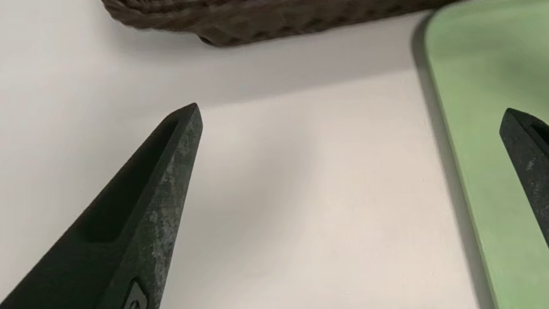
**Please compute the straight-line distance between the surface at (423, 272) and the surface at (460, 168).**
0.075 metres

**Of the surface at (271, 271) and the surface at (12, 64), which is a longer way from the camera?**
the surface at (12, 64)

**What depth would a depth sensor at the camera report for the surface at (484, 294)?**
0.256 metres

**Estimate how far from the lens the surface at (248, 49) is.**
0.334 metres

